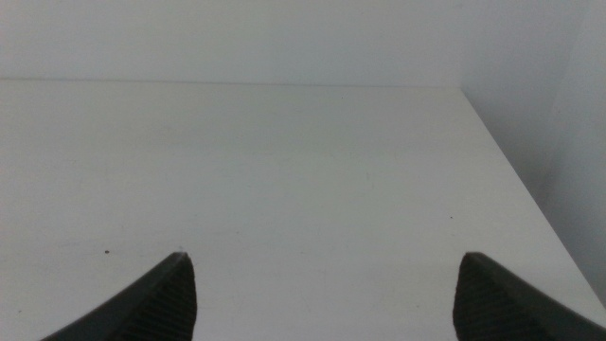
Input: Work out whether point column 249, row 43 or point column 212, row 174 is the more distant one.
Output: point column 249, row 43
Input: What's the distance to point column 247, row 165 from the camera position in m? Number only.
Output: 0.452
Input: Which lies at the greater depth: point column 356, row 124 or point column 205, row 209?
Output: point column 356, row 124
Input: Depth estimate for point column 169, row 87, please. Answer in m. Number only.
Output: 0.614
